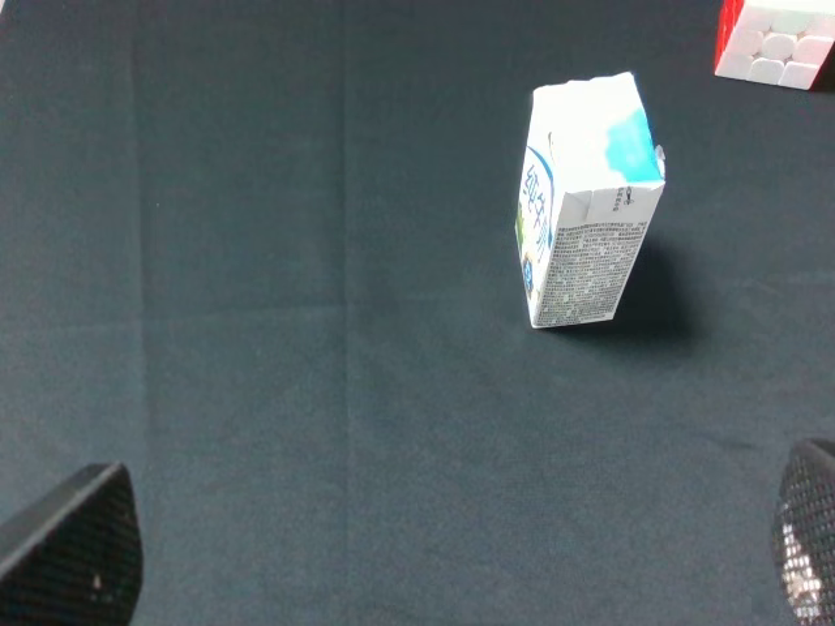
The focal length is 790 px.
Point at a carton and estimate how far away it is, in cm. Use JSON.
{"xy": [592, 170], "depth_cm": 31.9}
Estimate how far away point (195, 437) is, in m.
0.381
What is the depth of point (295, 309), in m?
0.414
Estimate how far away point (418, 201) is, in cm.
44.7
